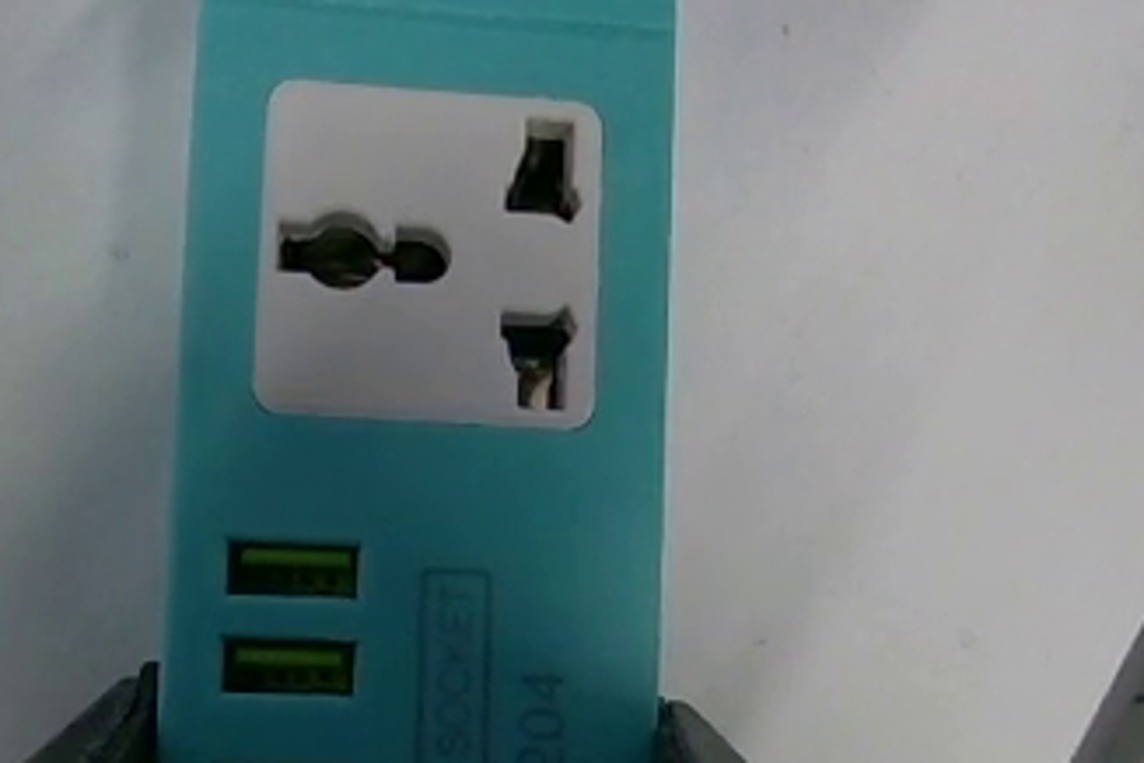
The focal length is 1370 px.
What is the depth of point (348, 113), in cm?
13.4
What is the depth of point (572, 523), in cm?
13.5
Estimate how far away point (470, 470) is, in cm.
13.4
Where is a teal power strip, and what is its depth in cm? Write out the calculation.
Position in the image: (421, 397)
Edge pixels: (182, 376), (661, 398)
Apparent span = sqrt((661 - 182)^2 + (398 - 376)^2) = 480 px
Physical span: about 4.7 cm
Depth = focal length * physical span / apparent span = 1370 * 4.7 / 480 = 13.4 cm
